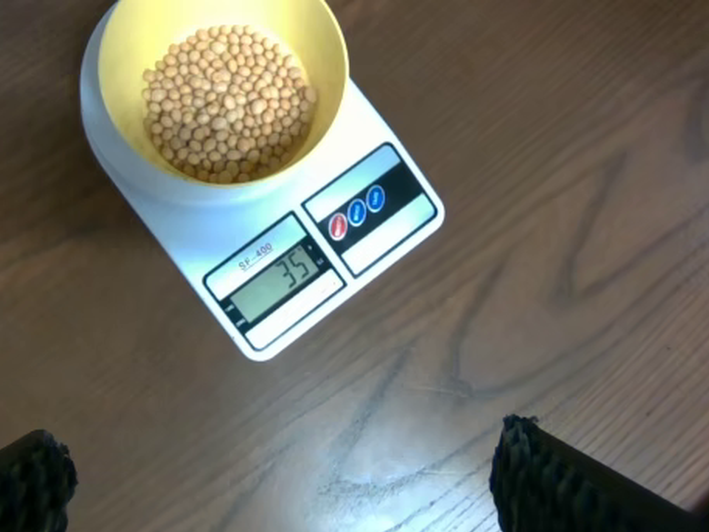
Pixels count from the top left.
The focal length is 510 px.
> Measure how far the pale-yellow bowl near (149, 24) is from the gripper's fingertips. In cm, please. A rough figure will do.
24
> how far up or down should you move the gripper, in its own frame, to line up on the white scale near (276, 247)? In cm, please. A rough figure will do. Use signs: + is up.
-4
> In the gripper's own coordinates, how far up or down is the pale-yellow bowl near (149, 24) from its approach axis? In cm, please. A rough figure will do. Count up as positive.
8
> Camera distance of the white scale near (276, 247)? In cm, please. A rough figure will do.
30
